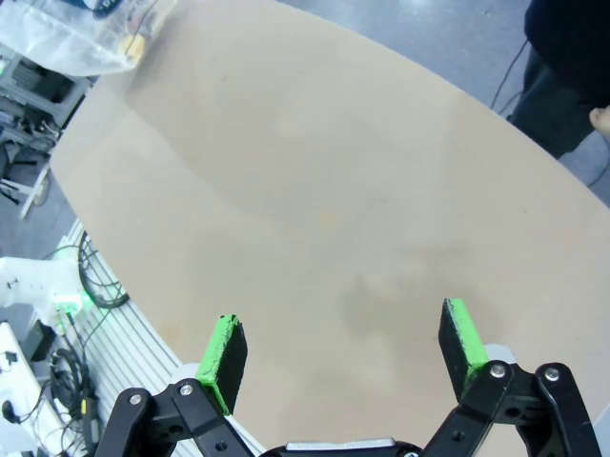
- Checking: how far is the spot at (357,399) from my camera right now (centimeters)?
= 32.6
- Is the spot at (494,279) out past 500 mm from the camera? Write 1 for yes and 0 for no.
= 0
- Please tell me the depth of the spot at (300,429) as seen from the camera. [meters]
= 0.338
